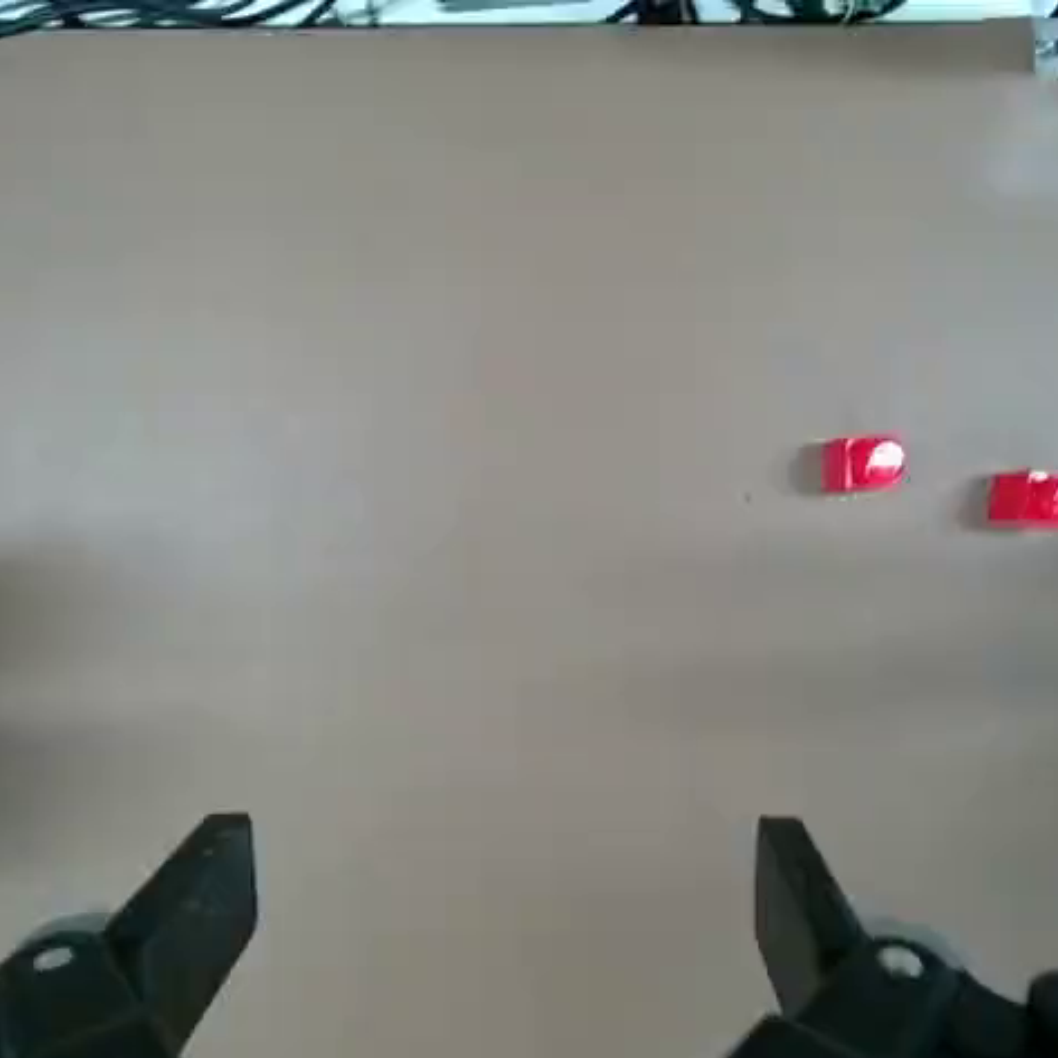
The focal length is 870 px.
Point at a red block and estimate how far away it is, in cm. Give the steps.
Pixel: (1032, 497)
Opposite edges: (1036, 470), (1036, 526)
Apparent size = 526 - 470 = 56 px
Actual size ≈ 3.5 cm
Distance from the camera = focal length × actual size / apparent size = 870 × 3.5 / 56 = 54.4 cm
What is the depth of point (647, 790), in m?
0.558
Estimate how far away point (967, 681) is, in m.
0.567
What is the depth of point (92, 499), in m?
0.537
